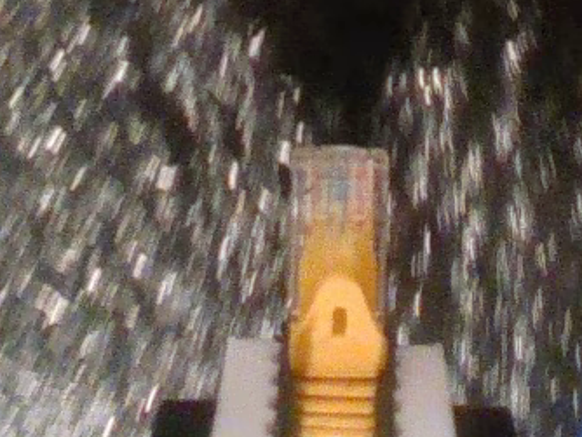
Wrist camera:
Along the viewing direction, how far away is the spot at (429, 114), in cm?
18.5 centimeters

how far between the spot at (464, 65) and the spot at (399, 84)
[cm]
1.2 centimeters

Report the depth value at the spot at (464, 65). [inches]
7.1 inches

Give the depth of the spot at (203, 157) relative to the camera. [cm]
18.7 centimeters

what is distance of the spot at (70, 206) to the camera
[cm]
19.1 centimeters

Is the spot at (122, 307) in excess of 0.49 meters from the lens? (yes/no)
no

